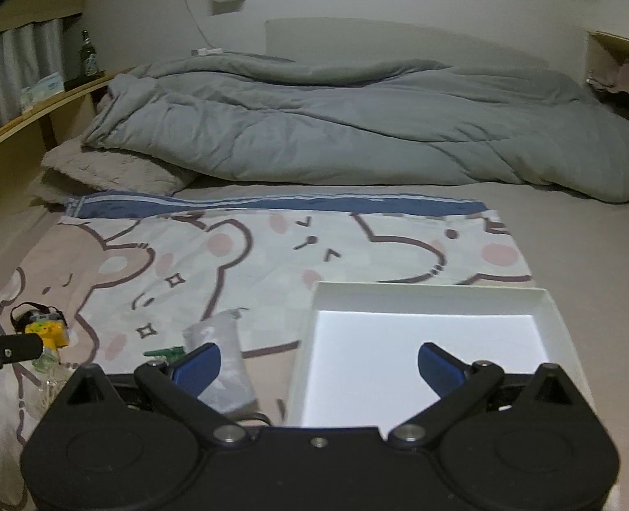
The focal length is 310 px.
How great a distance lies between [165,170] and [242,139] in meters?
0.207

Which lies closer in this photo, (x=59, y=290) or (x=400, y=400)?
(x=400, y=400)

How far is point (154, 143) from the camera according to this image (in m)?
0.614

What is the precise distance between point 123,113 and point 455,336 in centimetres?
79.5

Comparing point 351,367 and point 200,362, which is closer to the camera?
point 200,362

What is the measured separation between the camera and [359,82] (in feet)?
2.827

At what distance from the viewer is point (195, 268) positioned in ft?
1.526

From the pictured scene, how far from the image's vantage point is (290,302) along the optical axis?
1.347 feet

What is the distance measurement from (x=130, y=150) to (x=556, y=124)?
1.170m

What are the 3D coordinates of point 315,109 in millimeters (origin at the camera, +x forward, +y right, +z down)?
(699, 0, -361)

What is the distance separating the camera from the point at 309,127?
68.0cm

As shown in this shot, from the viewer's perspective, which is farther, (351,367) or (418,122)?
(418,122)

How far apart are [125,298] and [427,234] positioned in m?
0.516

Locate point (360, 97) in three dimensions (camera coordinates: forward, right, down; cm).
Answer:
(72.1, 11.7, -41.4)

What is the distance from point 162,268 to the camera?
0.472 m

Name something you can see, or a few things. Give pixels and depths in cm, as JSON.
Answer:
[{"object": "rumpled grey duvet", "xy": [336, 120], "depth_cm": 67.8}, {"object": "white box", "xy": [554, 313], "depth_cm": 30.3}]

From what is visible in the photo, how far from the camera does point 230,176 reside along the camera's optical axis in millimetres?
695

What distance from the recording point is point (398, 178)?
2.175 ft
